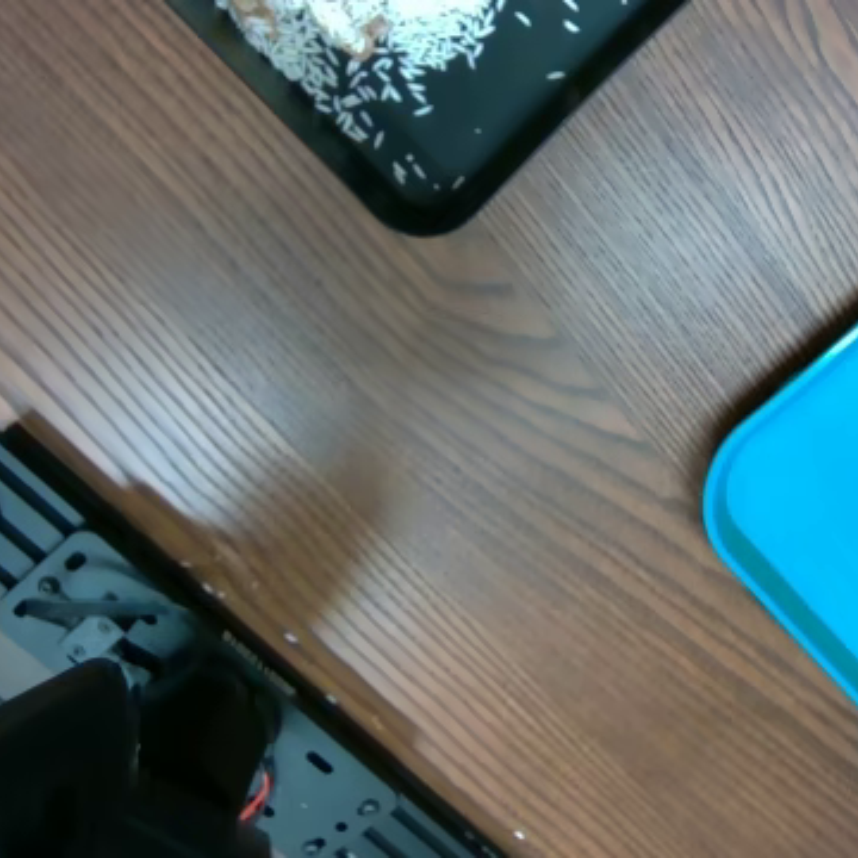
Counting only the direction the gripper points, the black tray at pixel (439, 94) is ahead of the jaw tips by 25.7 centimeters.
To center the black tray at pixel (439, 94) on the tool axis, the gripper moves 2.6 centimeters to the left and 5.8 centimeters up.
